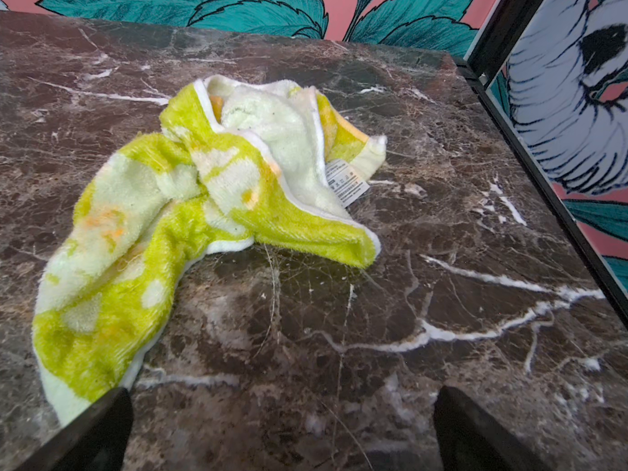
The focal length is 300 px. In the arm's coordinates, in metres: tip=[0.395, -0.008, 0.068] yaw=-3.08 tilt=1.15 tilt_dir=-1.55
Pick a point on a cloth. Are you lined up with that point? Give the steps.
Cloth: at (207, 187)
Going straight down, the gripper lands at: (270, 429)
Offset right in the picture ≈ -0.041 m
Offset up in the picture ≈ 0.102 m
Picture right, in the arm's axes = (cos(yaw), sin(yaw)) = (cos(-3.08), sin(-3.08)) = (-0.998, -0.062)
Picture up, in the arm's axes = (-sin(yaw), cos(yaw)) = (0.062, -0.998)
Move = offset right * picture right + offset up * picture up = -0.041 * (-0.998, -0.062) + 0.102 * (0.062, -0.998) = (0.047, -0.099) m
Goal = tip + move = (0.395, -0.008) + (0.047, -0.099) = (0.442, -0.107) m
Distance to move = sqrt(0.047^2 + (-0.099)^2) = 0.110 m
Lined up (within 0.02 m)? 0.110 >= 0.02, so no
